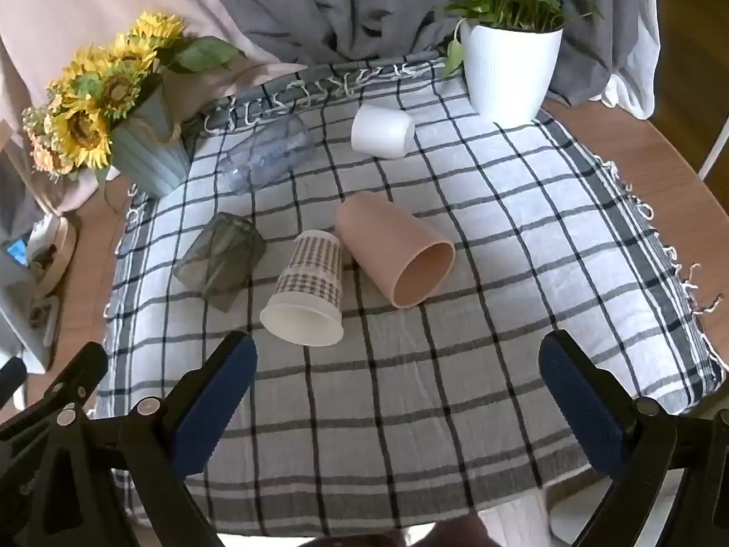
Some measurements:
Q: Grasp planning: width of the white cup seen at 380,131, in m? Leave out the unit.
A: 0.076
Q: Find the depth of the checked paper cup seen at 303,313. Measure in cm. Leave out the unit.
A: 27.4
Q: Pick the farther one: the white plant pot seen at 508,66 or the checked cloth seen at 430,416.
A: white plant pot
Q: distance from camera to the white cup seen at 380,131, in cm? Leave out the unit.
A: 40.4
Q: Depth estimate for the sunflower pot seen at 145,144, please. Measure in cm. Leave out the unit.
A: 38.0
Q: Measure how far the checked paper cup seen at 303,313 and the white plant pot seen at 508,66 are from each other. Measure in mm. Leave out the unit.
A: 368
